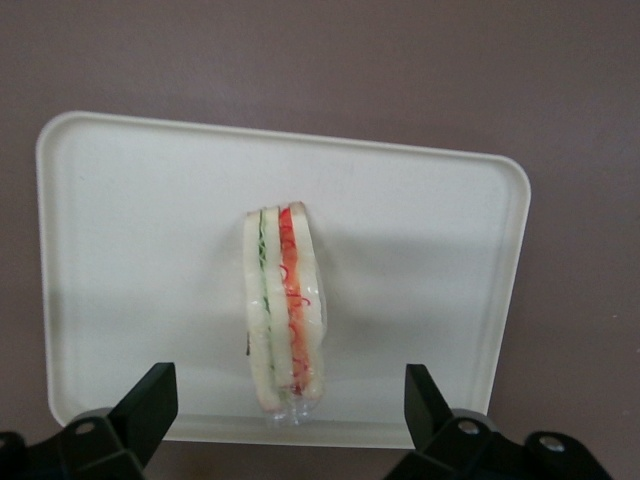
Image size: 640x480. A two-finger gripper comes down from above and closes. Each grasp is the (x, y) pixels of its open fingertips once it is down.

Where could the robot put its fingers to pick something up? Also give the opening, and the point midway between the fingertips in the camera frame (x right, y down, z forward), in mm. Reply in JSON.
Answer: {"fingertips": [[234, 318], [335, 307]], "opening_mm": 74, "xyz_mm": [-27, 49, 284]}

